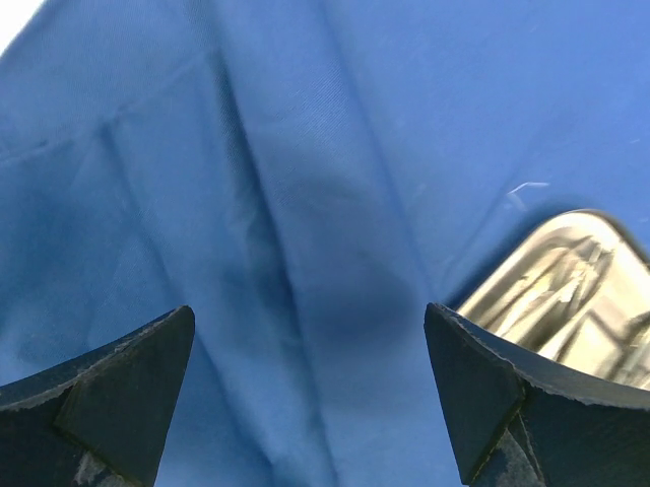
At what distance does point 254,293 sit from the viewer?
0.625 feet

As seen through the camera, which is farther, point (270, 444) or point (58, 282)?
point (270, 444)

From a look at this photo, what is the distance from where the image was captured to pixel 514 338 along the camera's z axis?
210 millimetres

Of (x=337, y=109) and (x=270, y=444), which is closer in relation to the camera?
(x=337, y=109)

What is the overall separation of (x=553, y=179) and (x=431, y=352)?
117mm

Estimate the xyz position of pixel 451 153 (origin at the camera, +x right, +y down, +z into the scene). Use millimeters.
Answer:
(57, -44, 187)

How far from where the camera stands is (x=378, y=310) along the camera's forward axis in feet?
0.655

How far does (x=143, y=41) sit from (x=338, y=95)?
84 mm

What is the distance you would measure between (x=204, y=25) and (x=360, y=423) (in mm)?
206

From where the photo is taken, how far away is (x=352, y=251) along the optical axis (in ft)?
0.629

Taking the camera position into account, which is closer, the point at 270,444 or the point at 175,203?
the point at 175,203

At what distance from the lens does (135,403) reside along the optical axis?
0.102 metres

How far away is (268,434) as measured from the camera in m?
0.209

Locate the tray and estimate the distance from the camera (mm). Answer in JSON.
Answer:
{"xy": [569, 285], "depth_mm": 208}

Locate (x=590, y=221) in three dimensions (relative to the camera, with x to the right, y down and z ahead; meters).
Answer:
(0.133, -0.013, 0.201)

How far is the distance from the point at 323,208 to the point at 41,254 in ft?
0.421

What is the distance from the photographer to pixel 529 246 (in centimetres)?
20.0

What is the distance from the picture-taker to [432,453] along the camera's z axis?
0.224 metres
